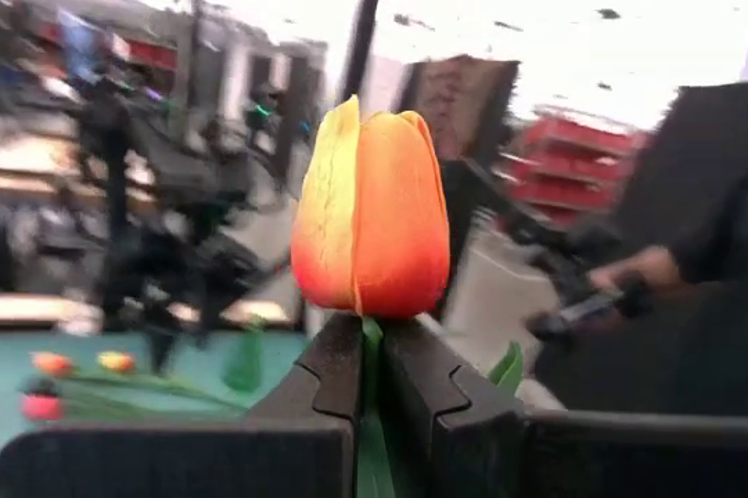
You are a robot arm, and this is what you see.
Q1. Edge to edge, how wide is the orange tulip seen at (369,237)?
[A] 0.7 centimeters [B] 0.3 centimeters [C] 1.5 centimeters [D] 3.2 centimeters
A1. [D]

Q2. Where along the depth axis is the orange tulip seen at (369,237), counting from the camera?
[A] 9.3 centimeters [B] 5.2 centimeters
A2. [A]

